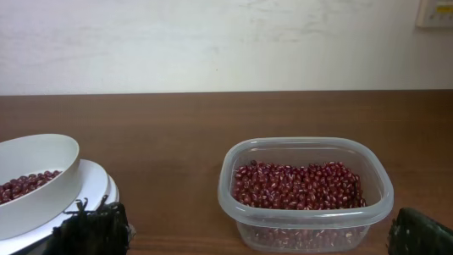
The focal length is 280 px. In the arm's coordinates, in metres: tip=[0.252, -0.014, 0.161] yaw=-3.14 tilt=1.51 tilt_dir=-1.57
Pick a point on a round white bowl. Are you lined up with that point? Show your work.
Round white bowl: pixel (30, 155)
Going straight down, the gripper lands: below the picture
Gap right in the picture ≈ -0.272 m
Gap up in the picture ≈ 0.185 m
Picture right, in the arm's axes = (cos(yaw), sin(yaw)) = (cos(-3.14), sin(-3.14)) = (-1.000, -0.002)
Picture up, in the arm's axes = (-sin(yaw), cos(yaw)) = (0.002, -1.000)
Move = gap right * picture right + gap up * picture up = -0.272 * (-1.000, -0.002) + 0.185 * (0.002, -1.000) = (0.272, -0.184) m
Goal = tip + move = (0.252, -0.014) + (0.272, -0.184) = (0.524, -0.198) m
Length of the move = sqrt(0.272^2 + (-0.184)^2) = 0.328 m
Lined up (within 0.02 m)? 0.328 >= 0.02, so no
